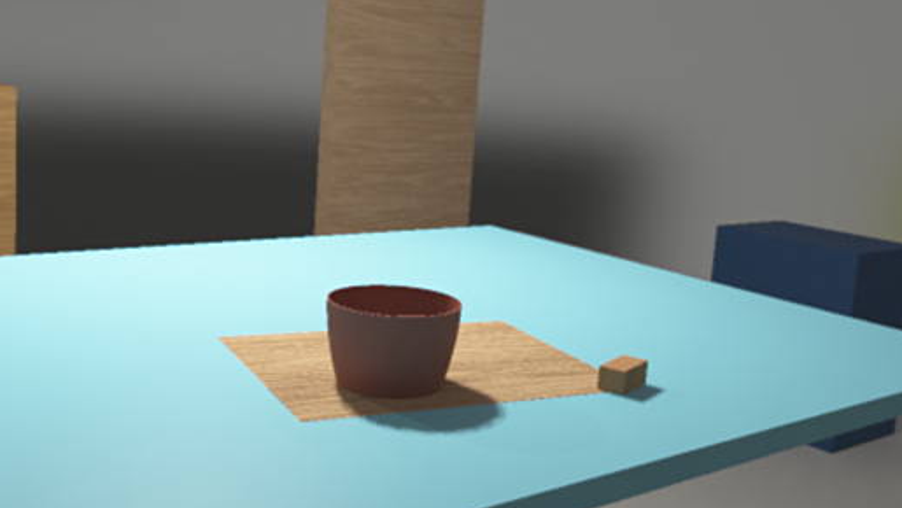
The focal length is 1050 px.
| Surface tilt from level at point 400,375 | 77 deg |
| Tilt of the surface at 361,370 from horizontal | 77 deg |
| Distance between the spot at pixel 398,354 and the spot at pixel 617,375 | 9.8 inches |
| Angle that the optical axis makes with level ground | 11 deg |
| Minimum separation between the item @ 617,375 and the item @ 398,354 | 6.3 inches |
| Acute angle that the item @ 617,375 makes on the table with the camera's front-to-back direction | 33 deg |
